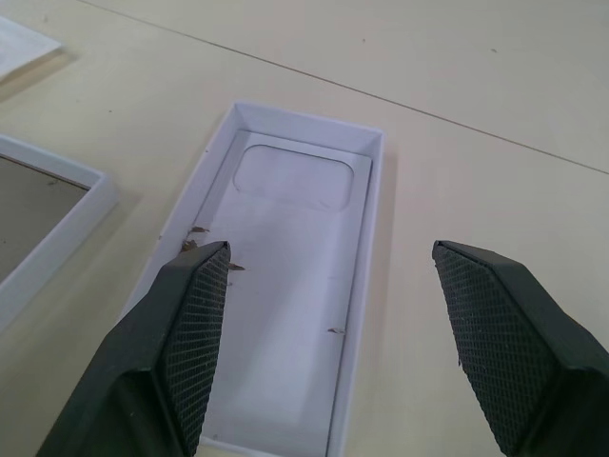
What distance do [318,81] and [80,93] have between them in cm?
16.6

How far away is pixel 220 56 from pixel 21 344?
0.760ft

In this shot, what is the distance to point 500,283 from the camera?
0.07m

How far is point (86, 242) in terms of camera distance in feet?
0.61

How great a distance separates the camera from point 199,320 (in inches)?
2.95

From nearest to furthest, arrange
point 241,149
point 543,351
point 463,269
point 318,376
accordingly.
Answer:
1. point 543,351
2. point 463,269
3. point 318,376
4. point 241,149

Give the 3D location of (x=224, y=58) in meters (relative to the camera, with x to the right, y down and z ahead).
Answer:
(-0.058, -0.131, 0.288)

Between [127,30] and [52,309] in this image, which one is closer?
[52,309]

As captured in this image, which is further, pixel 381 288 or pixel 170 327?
pixel 381 288

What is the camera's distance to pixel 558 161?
0.26 metres

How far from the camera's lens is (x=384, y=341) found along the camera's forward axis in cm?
17.2

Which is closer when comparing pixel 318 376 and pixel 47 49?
pixel 318 376

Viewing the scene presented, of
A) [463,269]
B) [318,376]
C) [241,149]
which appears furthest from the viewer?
[241,149]

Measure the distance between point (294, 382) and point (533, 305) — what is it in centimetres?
11.8

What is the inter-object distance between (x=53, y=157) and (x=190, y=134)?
3.03 inches

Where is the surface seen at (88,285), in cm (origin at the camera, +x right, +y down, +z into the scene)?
(-9.9, 2.7, 17.5)

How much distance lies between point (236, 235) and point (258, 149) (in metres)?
0.07

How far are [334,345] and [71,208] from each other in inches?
5.77

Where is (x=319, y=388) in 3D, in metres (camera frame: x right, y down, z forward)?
(0.009, 0.069, 0.161)

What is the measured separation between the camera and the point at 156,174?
21.6 cm

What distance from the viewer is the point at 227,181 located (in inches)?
8.78

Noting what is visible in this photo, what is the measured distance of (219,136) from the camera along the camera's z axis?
22.1cm

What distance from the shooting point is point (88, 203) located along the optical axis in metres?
0.18
